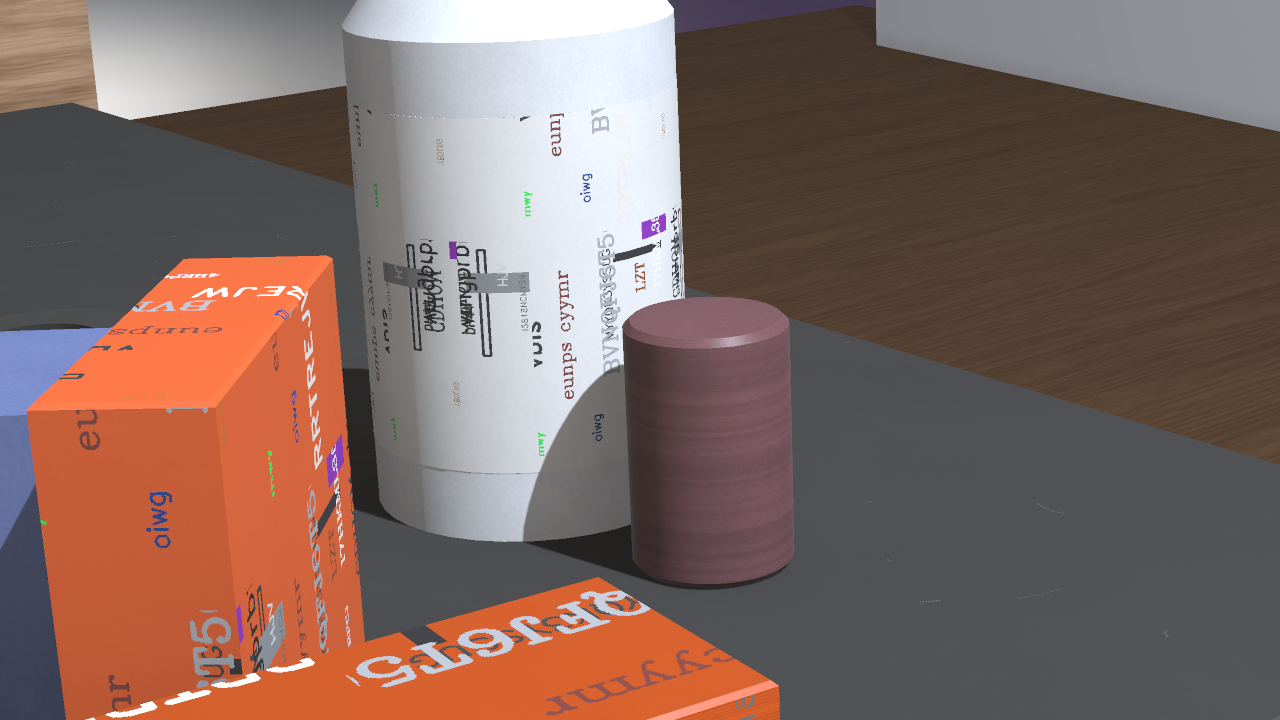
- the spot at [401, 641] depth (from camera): 31.4 centimeters
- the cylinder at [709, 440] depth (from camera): 41.7 centimeters
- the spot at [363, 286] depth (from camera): 46.5 centimeters
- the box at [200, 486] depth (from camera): 30.8 centimeters
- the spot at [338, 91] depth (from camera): 552.6 centimeters
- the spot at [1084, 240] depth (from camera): 380.1 centimeters
